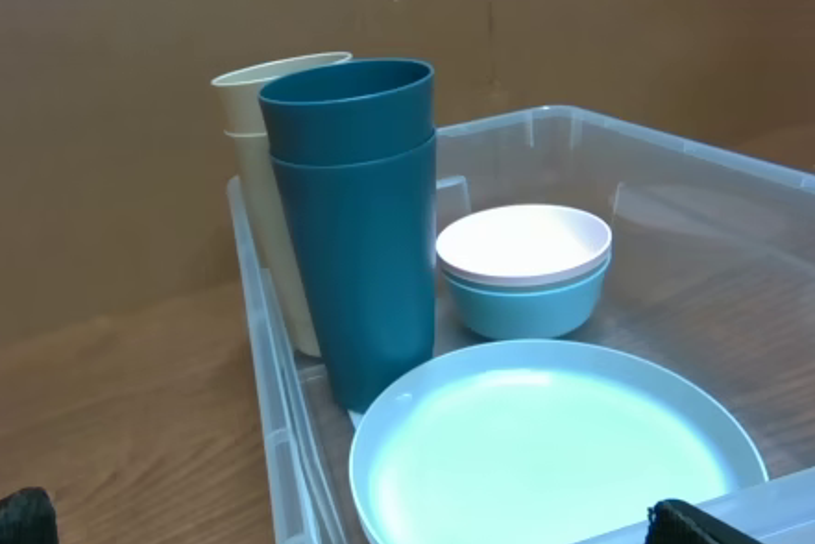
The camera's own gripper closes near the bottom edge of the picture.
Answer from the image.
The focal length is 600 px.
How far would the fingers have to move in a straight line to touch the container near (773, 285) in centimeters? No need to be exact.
approx. 32 cm
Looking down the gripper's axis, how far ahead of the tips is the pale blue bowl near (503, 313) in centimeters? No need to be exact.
approx. 28 cm
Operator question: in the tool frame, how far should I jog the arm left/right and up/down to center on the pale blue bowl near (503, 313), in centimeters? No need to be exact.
right by 10 cm; down by 10 cm
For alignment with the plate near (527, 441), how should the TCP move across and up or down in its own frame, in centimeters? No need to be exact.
right by 9 cm; down by 13 cm
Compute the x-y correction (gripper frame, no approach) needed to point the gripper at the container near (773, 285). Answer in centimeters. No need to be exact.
right by 22 cm; down by 6 cm
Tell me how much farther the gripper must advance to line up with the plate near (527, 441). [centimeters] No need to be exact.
approx. 19 cm
